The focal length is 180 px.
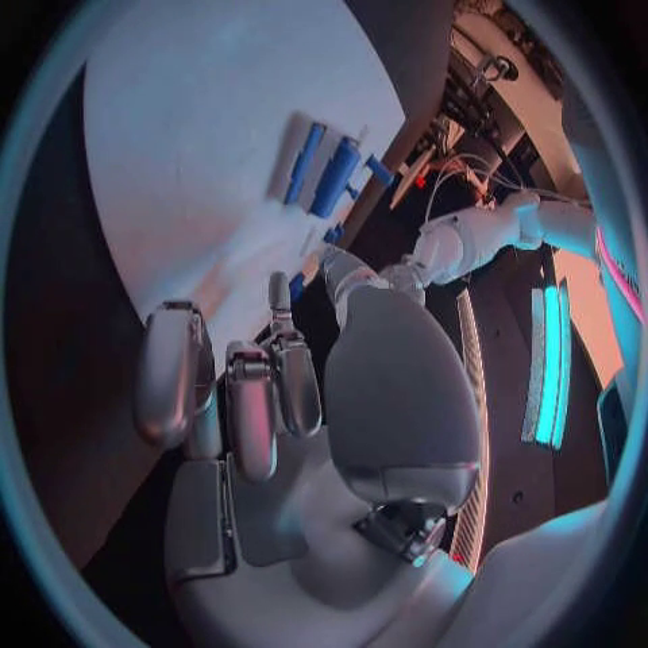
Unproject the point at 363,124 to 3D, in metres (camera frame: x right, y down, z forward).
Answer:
(0.046, -0.169, 0.148)

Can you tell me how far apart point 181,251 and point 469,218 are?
0.489 metres

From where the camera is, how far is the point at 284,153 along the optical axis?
10.2 cm

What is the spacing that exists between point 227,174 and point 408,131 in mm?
429

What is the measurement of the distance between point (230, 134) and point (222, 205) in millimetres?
36

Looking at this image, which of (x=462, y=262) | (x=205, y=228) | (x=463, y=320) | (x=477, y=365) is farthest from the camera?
(x=463, y=320)

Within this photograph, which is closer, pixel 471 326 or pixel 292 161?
pixel 292 161

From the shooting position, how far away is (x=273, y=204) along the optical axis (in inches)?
5.27

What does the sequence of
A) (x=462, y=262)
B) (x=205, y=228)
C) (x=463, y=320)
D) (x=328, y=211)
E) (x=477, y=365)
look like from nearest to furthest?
(x=205, y=228), (x=328, y=211), (x=462, y=262), (x=477, y=365), (x=463, y=320)

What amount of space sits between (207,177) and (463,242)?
0.444 metres

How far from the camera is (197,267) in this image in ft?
0.339

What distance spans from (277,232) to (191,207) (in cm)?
10.4

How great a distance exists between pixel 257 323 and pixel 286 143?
249 millimetres

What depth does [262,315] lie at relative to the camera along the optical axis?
1.005 feet

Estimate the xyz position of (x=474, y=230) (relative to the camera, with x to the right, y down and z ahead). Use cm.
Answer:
(33.3, -15.9, 29.1)

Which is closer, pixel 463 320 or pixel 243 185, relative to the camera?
pixel 243 185

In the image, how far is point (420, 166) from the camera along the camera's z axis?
44.88 inches

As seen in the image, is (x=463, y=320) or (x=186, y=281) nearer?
(x=186, y=281)

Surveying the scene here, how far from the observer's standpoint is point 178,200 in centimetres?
6.3

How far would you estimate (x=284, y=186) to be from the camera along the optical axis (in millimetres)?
122

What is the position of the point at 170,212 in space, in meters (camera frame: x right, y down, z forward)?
(-0.071, -0.042, 0.063)

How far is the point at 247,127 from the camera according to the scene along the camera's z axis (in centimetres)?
6.7

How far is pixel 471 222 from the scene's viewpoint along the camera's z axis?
0.295m
